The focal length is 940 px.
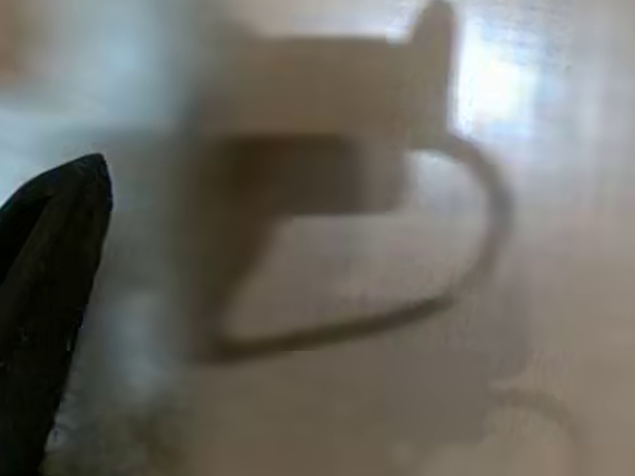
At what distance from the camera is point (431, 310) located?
1.075 feet

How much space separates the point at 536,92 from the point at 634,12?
4.3 centimetres

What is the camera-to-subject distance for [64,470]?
1.099 ft

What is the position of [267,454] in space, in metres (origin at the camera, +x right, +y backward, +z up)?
(-0.018, -0.337, -0.076)

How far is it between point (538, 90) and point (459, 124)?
1.15 inches

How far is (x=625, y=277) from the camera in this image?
329 mm

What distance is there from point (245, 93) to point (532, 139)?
98mm

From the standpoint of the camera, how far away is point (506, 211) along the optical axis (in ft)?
1.053

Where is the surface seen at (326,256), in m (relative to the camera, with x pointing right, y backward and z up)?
(0.003, -0.321, -0.005)

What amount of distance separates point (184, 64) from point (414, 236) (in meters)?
0.095

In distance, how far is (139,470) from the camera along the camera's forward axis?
0.335 m

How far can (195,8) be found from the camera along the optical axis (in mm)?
301

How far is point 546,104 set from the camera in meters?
0.314

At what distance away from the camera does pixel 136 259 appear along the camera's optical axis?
12.47 inches

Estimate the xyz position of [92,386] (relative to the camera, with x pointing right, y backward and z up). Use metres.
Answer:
(-0.076, -0.327, -0.050)

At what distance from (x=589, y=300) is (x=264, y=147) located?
4.99 inches

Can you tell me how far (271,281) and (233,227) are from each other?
2.3 cm

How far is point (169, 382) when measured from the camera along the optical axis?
32.8cm
